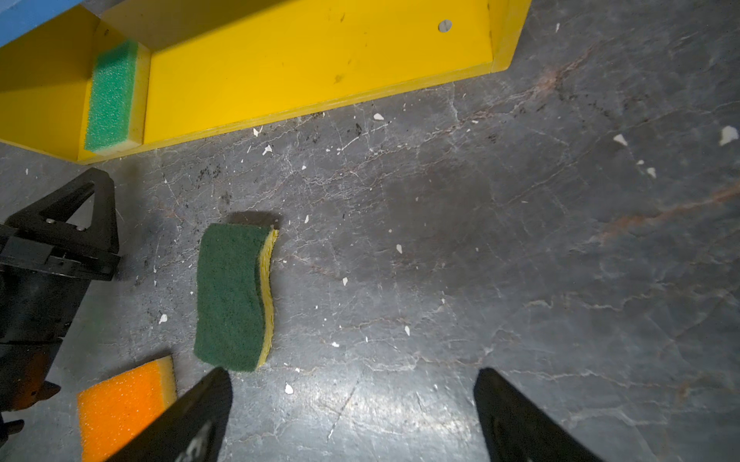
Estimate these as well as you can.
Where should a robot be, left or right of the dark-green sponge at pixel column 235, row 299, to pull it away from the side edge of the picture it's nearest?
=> Right.
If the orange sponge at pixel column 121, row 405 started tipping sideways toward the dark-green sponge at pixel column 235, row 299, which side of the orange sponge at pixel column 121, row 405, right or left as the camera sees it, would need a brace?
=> Right.
